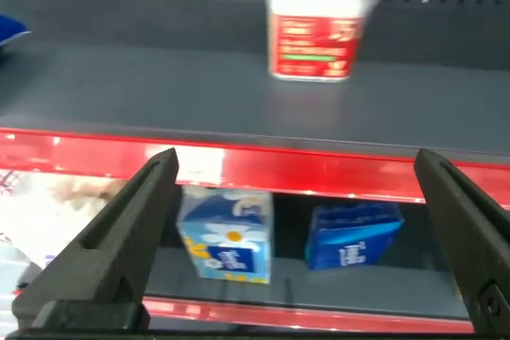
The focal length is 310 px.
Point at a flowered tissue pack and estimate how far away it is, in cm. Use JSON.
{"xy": [227, 216], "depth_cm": 46.0}
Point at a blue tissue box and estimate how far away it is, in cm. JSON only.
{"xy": [352, 229], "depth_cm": 51.6}
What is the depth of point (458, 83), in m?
0.321
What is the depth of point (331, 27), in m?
0.277
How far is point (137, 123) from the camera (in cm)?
27.5
